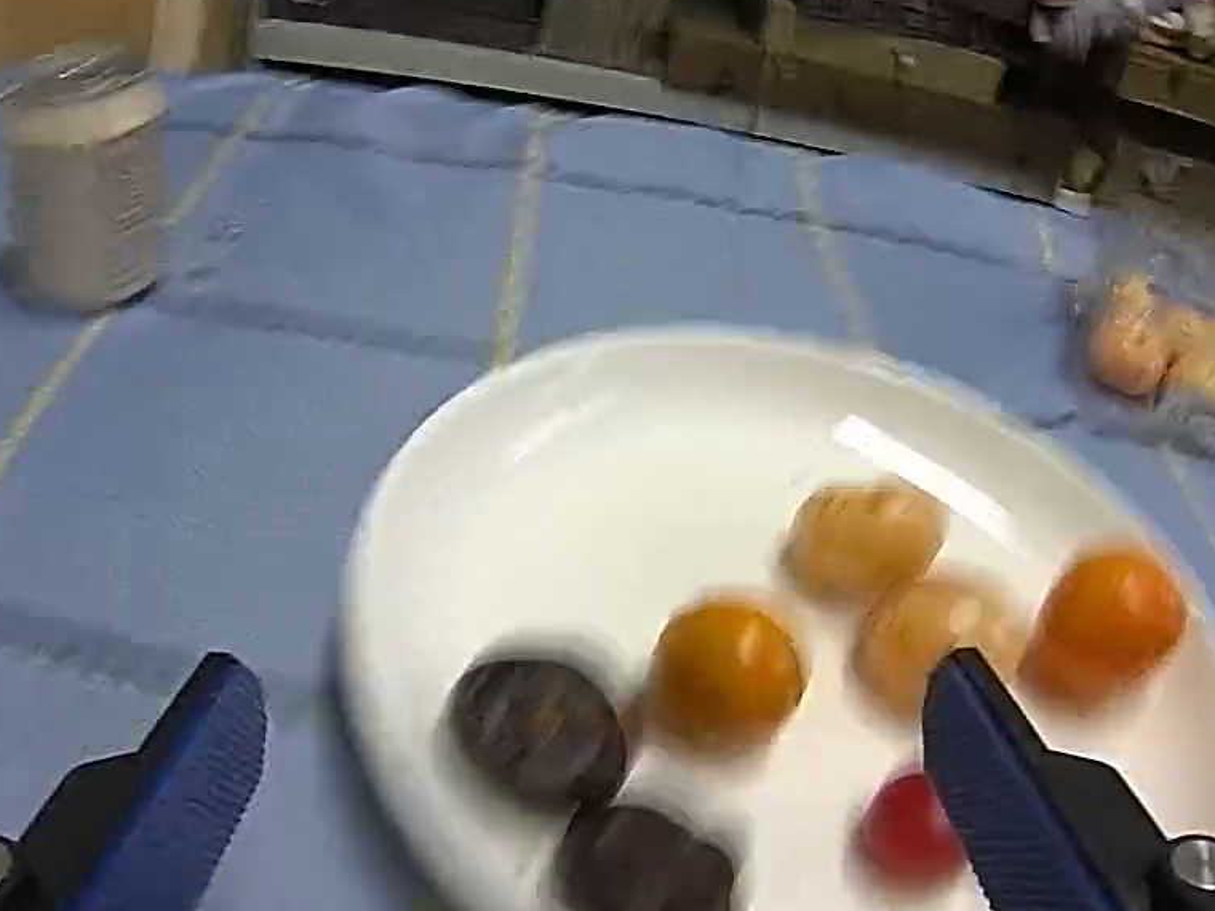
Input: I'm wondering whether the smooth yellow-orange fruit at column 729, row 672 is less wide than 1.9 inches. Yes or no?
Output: Yes
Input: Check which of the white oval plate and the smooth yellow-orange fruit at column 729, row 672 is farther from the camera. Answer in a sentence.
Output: Seen from the camera, of the white oval plate and the smooth yellow-orange fruit at column 729, row 672 the further one is the white oval plate.
